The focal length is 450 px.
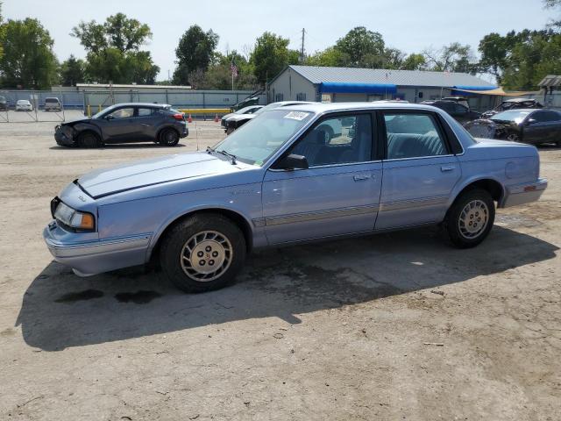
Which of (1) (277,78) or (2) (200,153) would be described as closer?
(2) (200,153)

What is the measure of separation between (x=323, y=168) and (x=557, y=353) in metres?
2.34

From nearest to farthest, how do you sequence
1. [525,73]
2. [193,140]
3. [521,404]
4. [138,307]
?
[521,404]
[138,307]
[193,140]
[525,73]

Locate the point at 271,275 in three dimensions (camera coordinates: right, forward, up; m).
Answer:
(-0.09, 4.39, -0.64)

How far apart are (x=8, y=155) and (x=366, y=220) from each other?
12128 millimetres

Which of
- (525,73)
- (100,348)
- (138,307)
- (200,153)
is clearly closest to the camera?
(100,348)

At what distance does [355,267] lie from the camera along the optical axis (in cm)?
462

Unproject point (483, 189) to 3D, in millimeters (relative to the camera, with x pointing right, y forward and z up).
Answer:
(2324, 5117, 236)

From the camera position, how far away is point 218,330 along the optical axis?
3363mm

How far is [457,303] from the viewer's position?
3838mm

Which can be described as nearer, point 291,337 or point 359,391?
point 359,391

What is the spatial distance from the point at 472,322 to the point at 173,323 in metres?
2.34

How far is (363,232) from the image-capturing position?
4543 mm

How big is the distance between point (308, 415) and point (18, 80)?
91.1 m

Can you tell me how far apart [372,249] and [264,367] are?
2.61 m

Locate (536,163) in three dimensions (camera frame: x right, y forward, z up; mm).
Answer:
(3093, 5410, 568)

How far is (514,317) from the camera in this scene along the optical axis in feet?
11.8

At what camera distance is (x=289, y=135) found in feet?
13.9

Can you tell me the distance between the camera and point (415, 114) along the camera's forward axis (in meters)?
4.83

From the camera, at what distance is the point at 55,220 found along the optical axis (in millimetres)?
3936

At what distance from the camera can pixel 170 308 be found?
3.70 metres

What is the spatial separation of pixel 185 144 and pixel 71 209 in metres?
13.8

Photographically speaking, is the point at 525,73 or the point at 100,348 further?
the point at 525,73
